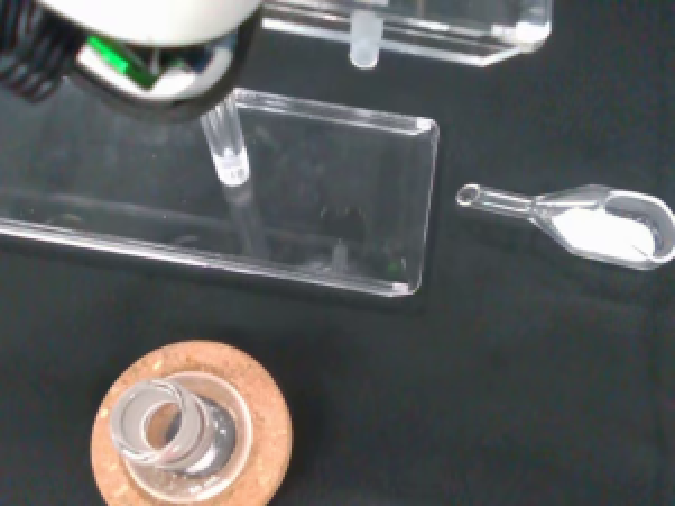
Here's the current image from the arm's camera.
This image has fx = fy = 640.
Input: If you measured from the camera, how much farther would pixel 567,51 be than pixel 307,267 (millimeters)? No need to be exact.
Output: By about 48 mm.
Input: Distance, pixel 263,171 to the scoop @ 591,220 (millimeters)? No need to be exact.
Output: 162 mm or so.
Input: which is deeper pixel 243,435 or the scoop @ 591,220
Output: The scoop @ 591,220 is farther.
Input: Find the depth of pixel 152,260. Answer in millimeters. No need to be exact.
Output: The depth is 309 mm.
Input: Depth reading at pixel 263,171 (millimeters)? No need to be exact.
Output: Its depth is about 327 mm.
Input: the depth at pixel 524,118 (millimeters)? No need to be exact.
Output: It's roughly 344 mm from the lens.
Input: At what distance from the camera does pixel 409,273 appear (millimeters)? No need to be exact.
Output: I'd estimate 312 mm.
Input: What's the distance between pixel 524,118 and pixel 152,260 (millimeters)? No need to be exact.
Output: ~205 mm
